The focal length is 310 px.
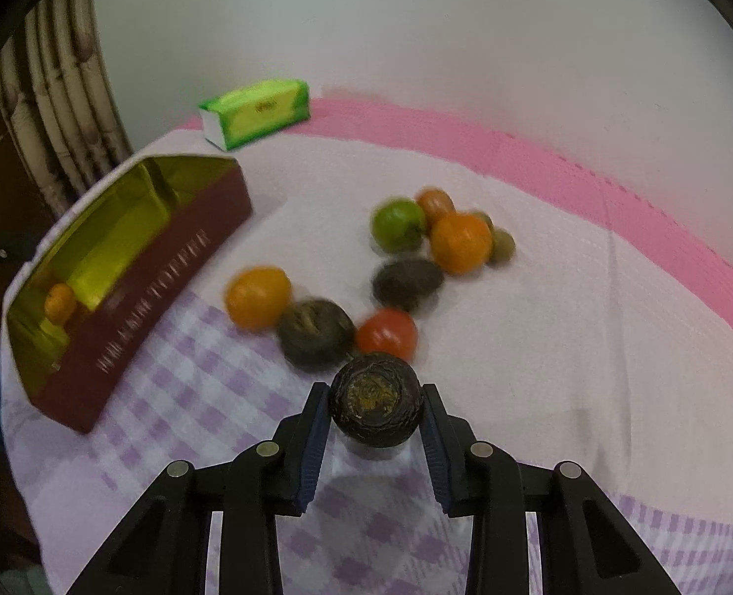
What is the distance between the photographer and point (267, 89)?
1.027 ft

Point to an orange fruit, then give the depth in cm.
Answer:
(258, 297), 15.2 cm

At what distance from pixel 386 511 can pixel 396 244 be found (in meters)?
0.15

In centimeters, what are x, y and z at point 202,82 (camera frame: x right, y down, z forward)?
(-37.3, -49.6, 49.0)

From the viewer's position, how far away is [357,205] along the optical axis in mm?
239

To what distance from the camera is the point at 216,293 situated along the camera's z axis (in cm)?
18.7

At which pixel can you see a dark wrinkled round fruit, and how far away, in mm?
(377, 405), 103 mm

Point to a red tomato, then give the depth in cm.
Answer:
(388, 334), 14.0 cm

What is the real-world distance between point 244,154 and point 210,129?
0.09m

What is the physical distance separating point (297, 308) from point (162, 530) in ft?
0.39

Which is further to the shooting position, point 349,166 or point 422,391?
point 349,166

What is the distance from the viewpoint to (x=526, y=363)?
6.05 inches

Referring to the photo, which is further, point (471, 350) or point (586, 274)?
point (586, 274)

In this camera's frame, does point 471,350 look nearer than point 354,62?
Yes

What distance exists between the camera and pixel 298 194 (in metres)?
0.25

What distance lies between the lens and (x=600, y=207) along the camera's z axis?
0.839 feet

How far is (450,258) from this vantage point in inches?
7.01

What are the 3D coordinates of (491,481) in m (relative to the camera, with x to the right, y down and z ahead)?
(0.030, 0.044, 0.059)

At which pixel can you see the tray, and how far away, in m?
[139,284], 0.151 m

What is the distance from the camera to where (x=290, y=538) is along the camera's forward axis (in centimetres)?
10.3

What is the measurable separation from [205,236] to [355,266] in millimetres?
111

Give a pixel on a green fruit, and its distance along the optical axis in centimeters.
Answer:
[397,223], 18.5 centimeters
